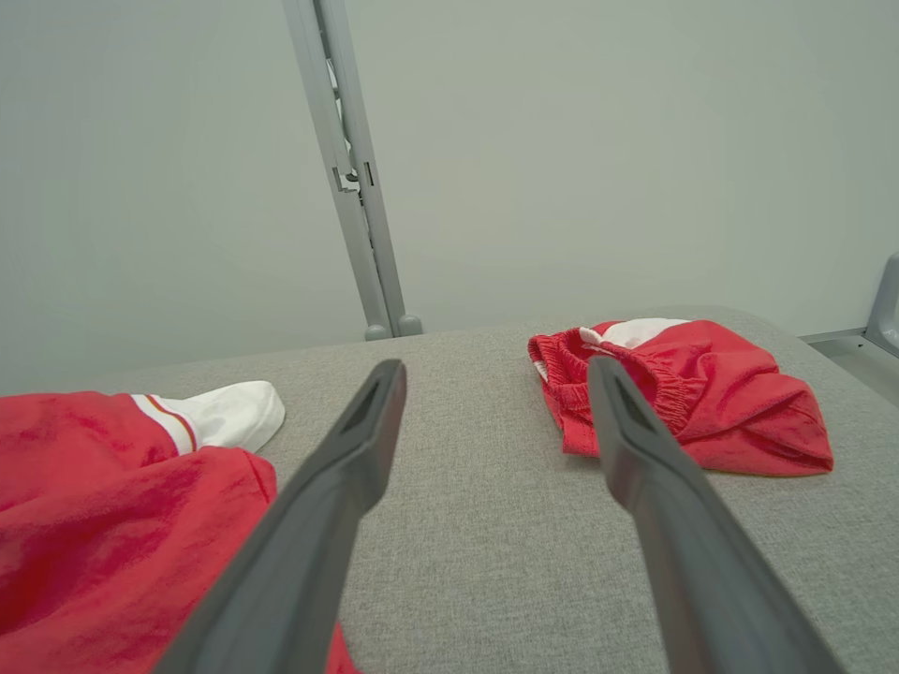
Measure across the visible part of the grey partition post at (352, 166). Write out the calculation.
Physical size ≈ 7.4 cm
Opposite edges: (327, 172), (376, 161)
Size in pixels = √((376 − 327)² + (172 − 161)²) = 50 px
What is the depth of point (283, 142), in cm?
64.9
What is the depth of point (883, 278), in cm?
84.5
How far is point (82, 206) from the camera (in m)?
0.66
